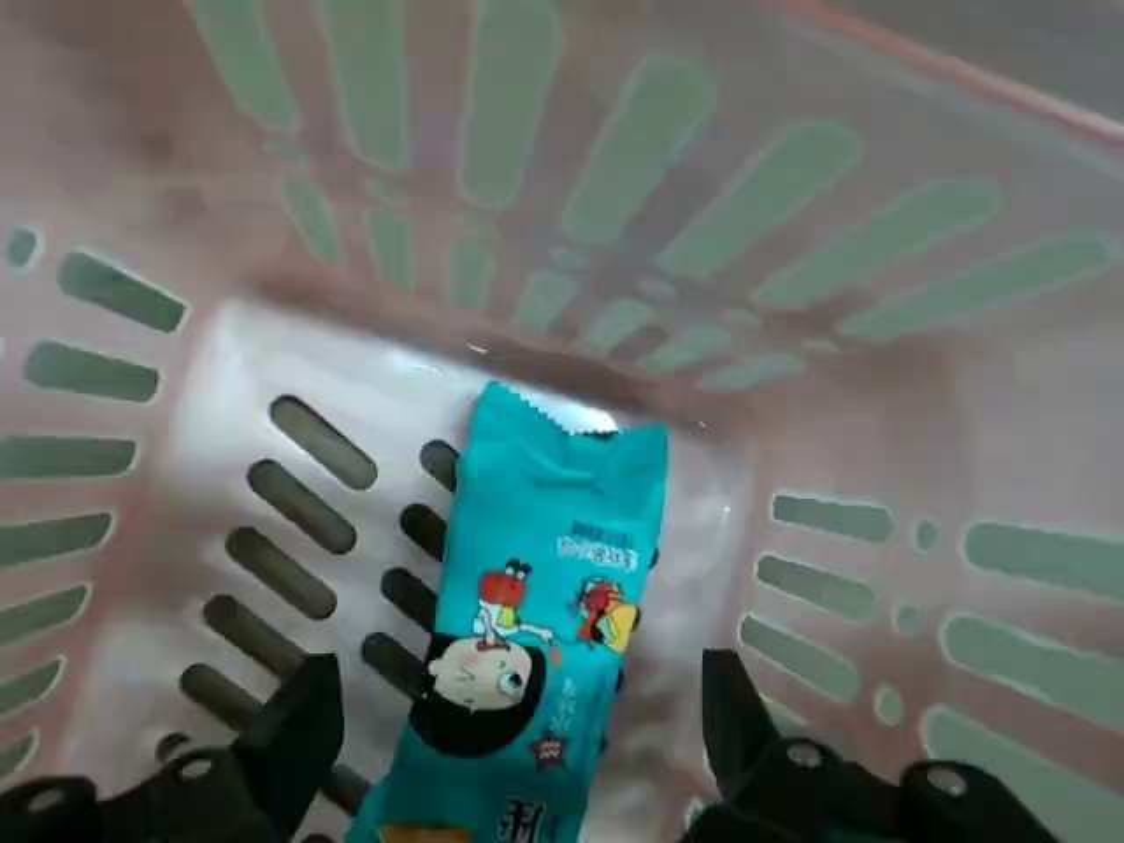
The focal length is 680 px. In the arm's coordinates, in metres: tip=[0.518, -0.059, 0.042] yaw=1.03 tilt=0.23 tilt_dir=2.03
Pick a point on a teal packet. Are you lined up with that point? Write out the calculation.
Teal packet: pixel (529, 615)
Spot straight below the gripper: (527, 662)
Gap right in the image: about 0.000 m
Gap up in the image: about 0.012 m
Image right, in the arm's axes = (cos(yaw), sin(yaw)) = (cos(1.03), sin(1.03)) = (0.515, 0.857)
Image up, in the arm's axes = (-sin(yaw), cos(yaw)) = (-0.857, 0.515)
Move = gap right * image right + gap up * image up = 0.000 * (0.515, 0.857) + 0.012 * (-0.857, 0.515) = (-0.010, 0.006) m
Target = tip + move = (0.518, -0.059) + (-0.010, 0.006) = (0.508, -0.053) m
Distance to move = sqrt((-0.010)^2 + 0.006^2) = 0.012 m
Lined up (within 0.02 m)? 0.012 < 0.02, so yes
